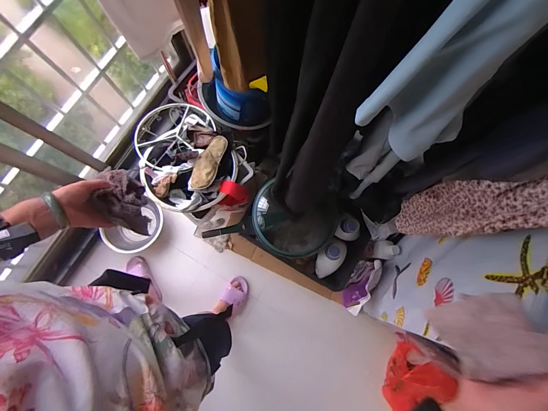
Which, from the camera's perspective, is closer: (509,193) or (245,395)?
(509,193)

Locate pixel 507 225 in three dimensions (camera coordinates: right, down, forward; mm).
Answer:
(429, 38, 515)

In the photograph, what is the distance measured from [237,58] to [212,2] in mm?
115

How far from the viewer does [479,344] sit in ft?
1.23

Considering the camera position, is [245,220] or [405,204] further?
[245,220]

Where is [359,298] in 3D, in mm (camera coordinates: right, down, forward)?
(331, 361, 1090)

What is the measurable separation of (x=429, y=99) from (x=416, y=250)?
0.95 metres

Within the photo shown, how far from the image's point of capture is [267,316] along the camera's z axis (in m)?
1.32

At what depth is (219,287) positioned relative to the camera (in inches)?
50.79

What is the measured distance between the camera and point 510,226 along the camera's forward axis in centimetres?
50.9

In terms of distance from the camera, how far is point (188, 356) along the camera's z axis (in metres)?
0.45

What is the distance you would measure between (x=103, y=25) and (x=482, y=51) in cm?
135.7

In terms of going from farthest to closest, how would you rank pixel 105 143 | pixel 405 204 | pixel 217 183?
pixel 105 143 > pixel 217 183 > pixel 405 204

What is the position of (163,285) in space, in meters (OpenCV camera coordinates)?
(-0.502, 0.366, 1.281)

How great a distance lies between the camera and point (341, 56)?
274 mm

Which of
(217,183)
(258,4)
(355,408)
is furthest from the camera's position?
(355,408)

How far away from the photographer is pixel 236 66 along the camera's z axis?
56.4 cm

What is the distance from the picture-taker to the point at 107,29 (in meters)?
1.12

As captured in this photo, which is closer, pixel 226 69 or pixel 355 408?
pixel 226 69

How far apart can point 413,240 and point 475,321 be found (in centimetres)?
76.4

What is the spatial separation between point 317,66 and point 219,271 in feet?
3.72

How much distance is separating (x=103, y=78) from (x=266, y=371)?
1486 mm

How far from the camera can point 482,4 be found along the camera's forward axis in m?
0.18
